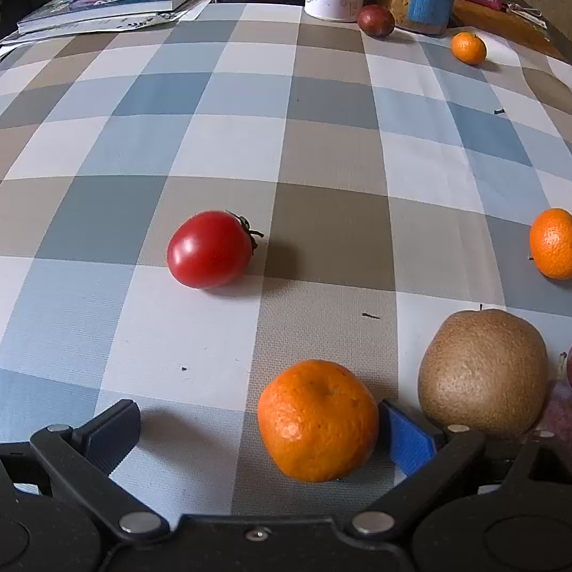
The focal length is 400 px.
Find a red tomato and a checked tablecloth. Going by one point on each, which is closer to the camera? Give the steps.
Red tomato: pixel (209, 248), depth ≈ 16.2 cm
Checked tablecloth: pixel (308, 143), depth ≈ 23.3 cm
Compare the depths: 16.2 < 23.3
Closer: red tomato
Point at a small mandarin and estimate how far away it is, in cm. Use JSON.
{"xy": [467, 47], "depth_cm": 29.0}
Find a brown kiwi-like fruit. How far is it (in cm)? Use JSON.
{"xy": [482, 372], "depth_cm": 12.2}
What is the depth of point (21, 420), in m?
0.154
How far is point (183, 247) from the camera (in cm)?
16.5
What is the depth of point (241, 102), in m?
0.254
